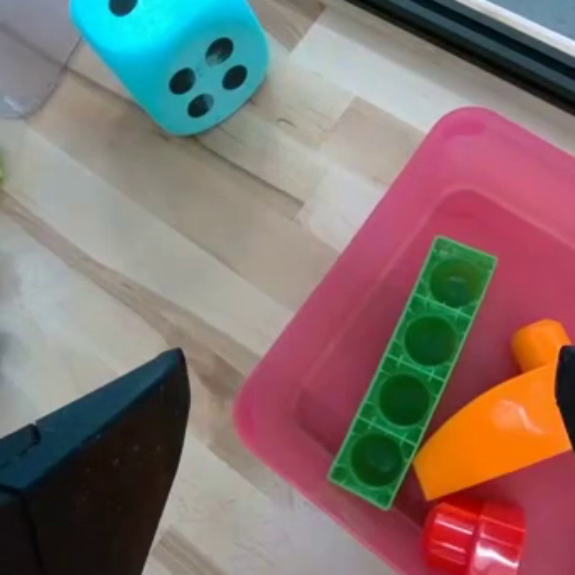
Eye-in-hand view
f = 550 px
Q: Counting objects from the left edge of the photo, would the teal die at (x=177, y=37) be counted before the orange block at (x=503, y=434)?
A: yes
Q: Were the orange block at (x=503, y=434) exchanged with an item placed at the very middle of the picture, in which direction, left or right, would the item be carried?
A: right
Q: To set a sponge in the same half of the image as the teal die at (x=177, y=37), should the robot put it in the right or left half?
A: left
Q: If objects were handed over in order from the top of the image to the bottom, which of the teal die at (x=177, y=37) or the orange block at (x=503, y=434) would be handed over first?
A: the teal die
